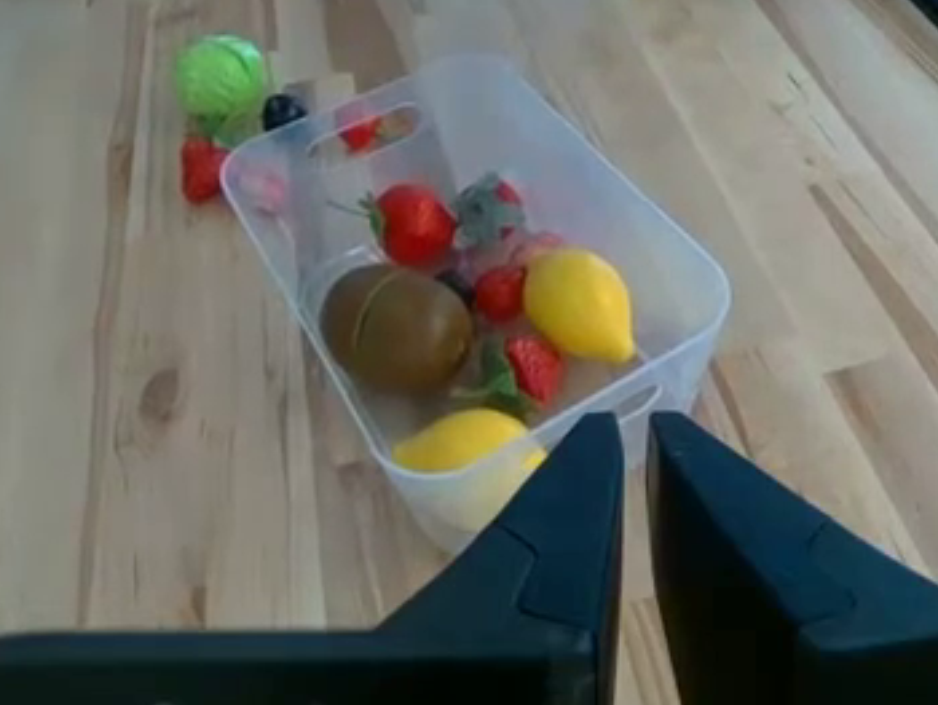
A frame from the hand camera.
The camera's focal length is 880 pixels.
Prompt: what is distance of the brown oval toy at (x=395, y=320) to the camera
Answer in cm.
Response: about 35.5 cm

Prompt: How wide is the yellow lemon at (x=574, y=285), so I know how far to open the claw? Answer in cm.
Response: about 3.9 cm

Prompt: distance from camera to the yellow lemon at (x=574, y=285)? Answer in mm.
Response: about 331 mm

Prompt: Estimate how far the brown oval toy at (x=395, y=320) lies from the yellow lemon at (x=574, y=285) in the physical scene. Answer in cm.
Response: about 7.7 cm

